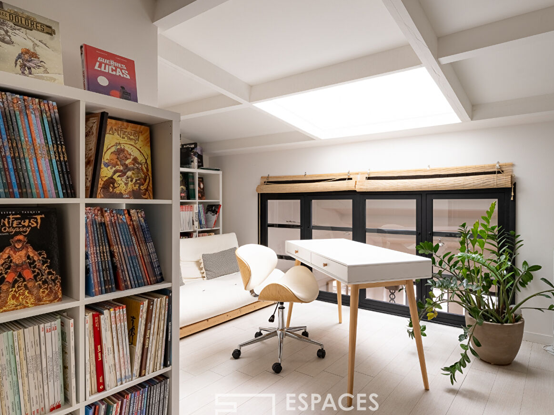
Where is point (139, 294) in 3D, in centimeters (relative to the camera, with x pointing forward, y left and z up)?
(169, 60, -39)

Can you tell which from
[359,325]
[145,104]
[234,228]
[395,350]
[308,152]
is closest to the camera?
[145,104]

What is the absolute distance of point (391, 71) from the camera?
216 cm

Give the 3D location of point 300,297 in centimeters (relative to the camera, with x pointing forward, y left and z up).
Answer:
(279, -19, -69)

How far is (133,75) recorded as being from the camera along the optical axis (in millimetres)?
1627

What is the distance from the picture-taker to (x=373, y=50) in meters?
2.20

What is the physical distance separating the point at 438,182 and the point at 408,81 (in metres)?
1.17

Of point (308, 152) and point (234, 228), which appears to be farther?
point (234, 228)

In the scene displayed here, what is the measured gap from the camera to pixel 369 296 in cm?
415

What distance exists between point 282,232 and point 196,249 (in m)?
1.14

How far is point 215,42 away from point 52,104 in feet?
3.94

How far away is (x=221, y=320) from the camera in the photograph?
3715 millimetres

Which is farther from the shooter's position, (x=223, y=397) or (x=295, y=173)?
(x=295, y=173)

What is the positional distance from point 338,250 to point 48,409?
6.71ft

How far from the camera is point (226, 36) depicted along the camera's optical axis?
2173 mm

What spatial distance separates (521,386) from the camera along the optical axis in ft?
7.63

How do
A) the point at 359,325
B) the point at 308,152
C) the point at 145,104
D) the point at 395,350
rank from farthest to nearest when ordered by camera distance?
the point at 308,152 → the point at 359,325 → the point at 395,350 → the point at 145,104

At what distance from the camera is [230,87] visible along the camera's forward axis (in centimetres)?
275

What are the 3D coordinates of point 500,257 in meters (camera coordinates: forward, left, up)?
(2.79, -1.82, -0.41)

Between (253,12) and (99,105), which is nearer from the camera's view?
(99,105)

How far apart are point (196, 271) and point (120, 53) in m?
3.12

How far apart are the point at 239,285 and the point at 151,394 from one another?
8.57ft

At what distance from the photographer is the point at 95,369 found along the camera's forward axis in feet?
4.75
